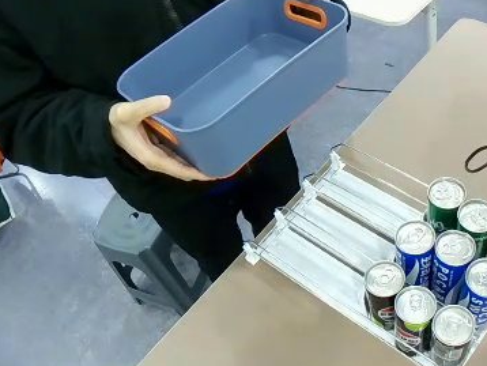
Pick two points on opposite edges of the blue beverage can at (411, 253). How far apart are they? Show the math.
Physical span ≈ 4.6 cm
Endpoints: (396, 253), (433, 253)
Apparent span = 433 - 396 = 37 px
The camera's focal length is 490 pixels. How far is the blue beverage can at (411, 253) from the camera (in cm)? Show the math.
Depth = focal length × physical span / apparent span = 490 × 4.6 / 37 = 60.9 cm
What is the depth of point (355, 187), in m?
0.825
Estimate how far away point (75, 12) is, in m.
0.577
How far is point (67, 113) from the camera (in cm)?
60.7
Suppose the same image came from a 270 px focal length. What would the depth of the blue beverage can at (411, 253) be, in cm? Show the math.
Depth = focal length × physical span / apparent span = 270 × 4.6 / 37 = 33.6 cm
